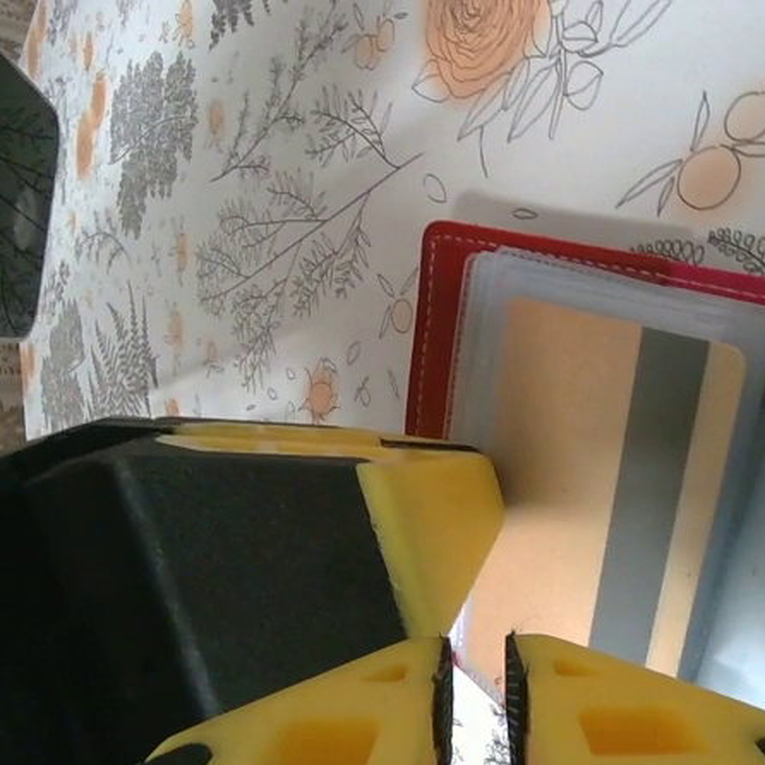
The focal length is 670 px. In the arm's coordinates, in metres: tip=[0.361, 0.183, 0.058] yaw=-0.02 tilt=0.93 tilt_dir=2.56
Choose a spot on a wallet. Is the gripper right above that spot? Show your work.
Wallet: at (758, 470)
Where the gripper would land: (633, 611)
Offset right in the image ≈ 0.021 m
Offset up in the image ≈ 0.025 m
Image right, in the arm's axes = (cos(yaw), sin(yaw)) = (cos(-0.02), sin(-0.02)) = (1.000, -0.020)
Image up, in the arm's axes = (-sin(yaw), cos(yaw)) = (0.020, 1.000)
Move = offset right · image right + offset up · image up = 0.021 · (1.000, -0.020) + 0.025 · (0.020, 1.000) = (0.022, 0.025) m
New position = tip + move = (0.361, 0.183) + (0.022, 0.025) = (0.383, 0.208) m
Distance to move = √(0.022² + 0.025²) = 0.033 m
Lined up (within 0.02 m)? 0.033 ≥ 0.02, so no
